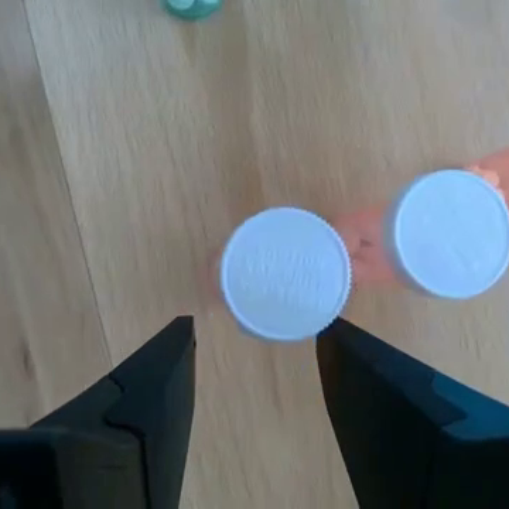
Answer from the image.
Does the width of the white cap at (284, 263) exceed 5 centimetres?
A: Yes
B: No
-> B
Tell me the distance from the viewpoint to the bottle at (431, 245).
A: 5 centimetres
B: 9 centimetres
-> B
